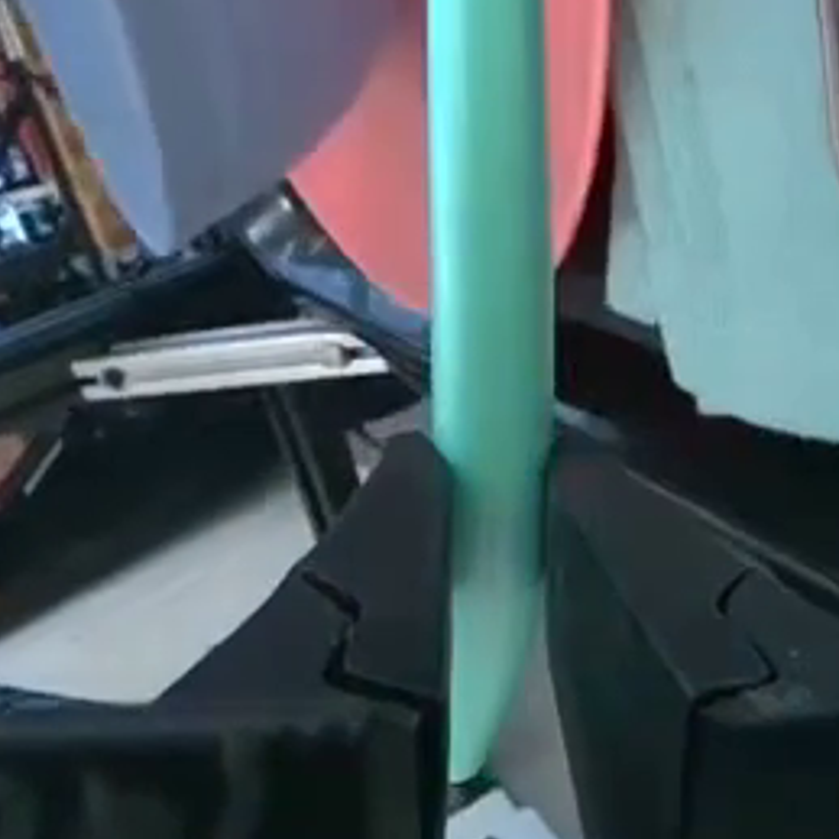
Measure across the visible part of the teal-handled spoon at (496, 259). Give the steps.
Physical size ≈ 1.2 cm
Edges: (433, 260), (553, 259)
Size in the image = √((553 − 433)² + (260 − 259)²) = 120 px
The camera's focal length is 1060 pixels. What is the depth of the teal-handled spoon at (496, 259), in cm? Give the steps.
Distance = focal length × physical size / size in the image = 1060 × 1.2 / 120 = 10.6 cm
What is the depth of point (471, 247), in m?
0.103
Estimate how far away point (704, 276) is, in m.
0.175
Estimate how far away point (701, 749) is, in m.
0.066
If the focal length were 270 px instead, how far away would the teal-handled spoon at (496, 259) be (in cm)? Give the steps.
Distance = focal length × physical size / size in the image = 270 × 1.2 / 120 = 2.7 cm
